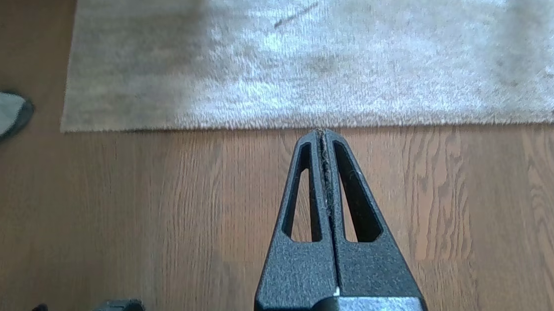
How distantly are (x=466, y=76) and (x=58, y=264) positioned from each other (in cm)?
91.9

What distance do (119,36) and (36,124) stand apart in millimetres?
264

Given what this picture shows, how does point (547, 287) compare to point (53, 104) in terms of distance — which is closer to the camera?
point (547, 287)

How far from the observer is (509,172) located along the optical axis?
2.017ft

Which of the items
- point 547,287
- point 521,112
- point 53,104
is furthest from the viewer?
point 53,104

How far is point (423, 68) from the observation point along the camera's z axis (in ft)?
2.18

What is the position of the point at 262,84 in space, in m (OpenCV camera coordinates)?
(-0.031, -0.152, 0.687)

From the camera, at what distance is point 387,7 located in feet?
2.30

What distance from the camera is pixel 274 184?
65.0 centimetres

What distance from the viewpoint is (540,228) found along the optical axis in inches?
23.30

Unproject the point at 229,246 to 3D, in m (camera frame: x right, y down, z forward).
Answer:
(-0.093, 0.178, 0.634)

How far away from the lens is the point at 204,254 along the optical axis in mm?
636

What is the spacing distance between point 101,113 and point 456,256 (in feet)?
2.55

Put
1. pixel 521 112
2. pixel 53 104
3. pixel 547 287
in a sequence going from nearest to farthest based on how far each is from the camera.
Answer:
1. pixel 547 287
2. pixel 521 112
3. pixel 53 104

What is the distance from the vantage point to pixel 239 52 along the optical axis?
27.78 inches

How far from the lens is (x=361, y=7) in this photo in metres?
0.70

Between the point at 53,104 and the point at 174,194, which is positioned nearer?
the point at 174,194

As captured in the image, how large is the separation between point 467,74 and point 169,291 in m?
0.75

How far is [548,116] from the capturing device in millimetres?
627

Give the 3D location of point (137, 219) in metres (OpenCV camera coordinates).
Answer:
(-0.281, 0.129, 0.663)

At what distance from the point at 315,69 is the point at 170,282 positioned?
0.52 meters

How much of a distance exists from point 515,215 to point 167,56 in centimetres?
79.2

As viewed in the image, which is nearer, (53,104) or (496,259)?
(496,259)
